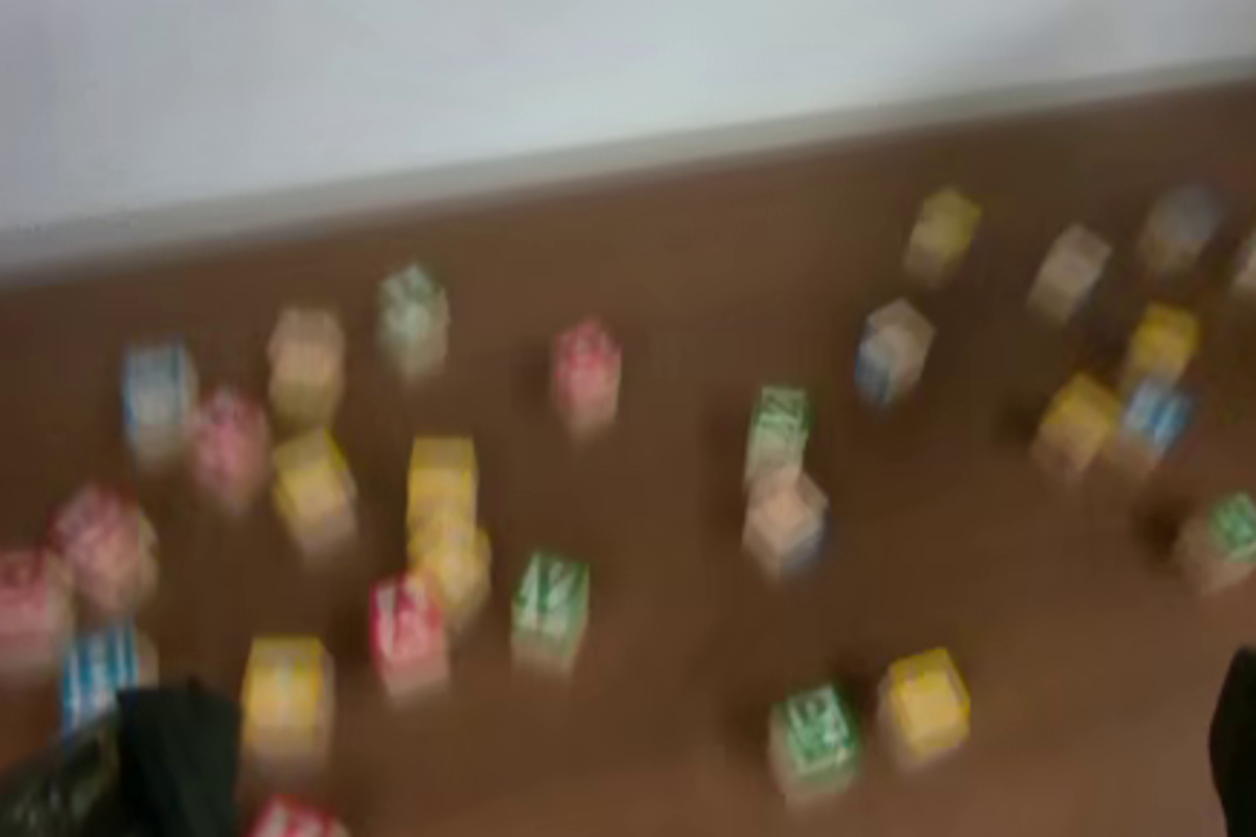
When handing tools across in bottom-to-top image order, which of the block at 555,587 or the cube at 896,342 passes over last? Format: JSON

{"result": "the cube"}

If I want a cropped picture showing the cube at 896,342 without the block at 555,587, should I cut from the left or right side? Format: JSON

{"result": "left"}

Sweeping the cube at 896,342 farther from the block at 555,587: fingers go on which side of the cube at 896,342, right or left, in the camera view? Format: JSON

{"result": "left"}

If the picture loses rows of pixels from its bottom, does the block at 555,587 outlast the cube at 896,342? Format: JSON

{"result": "no"}

